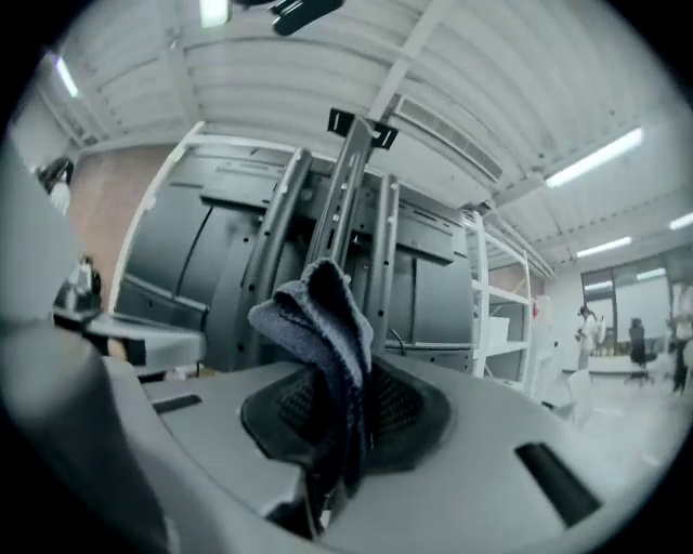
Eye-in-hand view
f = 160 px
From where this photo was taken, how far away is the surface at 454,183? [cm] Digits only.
138.4
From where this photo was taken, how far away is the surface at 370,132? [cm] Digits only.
43.1
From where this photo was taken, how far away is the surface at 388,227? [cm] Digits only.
31.6
